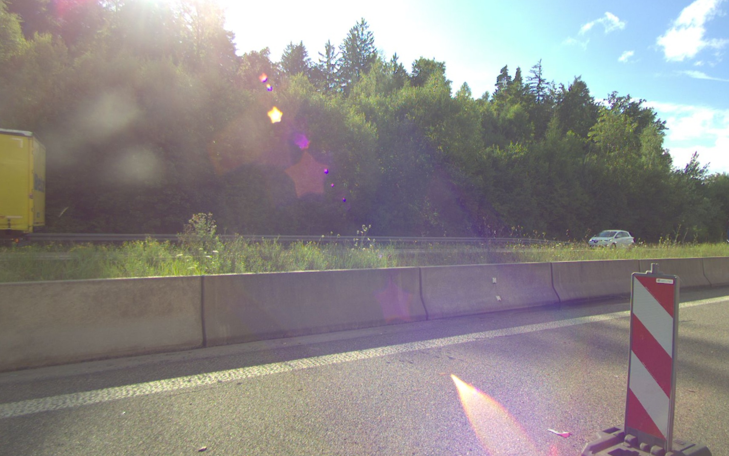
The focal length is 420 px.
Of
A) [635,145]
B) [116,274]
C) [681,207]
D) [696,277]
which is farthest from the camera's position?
[681,207]

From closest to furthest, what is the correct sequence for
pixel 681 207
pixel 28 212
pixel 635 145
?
pixel 28 212 < pixel 635 145 < pixel 681 207

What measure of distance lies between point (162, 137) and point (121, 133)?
78.9 inches

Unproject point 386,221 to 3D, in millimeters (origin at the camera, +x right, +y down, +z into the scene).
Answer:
(1777, -530, 34222)

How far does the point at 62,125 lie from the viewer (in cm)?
2137

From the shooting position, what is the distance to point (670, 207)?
57482 millimetres

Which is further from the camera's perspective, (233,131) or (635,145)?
(635,145)

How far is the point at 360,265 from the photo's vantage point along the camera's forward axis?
6.88 m

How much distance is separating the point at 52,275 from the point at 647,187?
58833 millimetres

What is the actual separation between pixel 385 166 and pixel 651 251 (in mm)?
22151

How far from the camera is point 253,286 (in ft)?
18.6

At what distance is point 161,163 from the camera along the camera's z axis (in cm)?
2329

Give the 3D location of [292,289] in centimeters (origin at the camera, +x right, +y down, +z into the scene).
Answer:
(-103, 84, 598)

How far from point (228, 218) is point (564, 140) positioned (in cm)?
4166

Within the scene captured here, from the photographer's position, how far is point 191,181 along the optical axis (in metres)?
26.7

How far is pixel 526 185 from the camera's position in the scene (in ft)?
140

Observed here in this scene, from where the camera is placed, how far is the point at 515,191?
4326cm

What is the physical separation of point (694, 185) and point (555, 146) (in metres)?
38.4

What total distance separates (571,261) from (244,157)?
22.1 meters

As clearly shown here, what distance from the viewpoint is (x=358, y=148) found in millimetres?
30323

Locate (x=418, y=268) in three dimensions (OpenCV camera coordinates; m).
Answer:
(0.92, 0.66, 7.15)

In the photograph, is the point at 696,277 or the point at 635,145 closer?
the point at 696,277

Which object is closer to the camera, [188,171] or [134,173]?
[134,173]
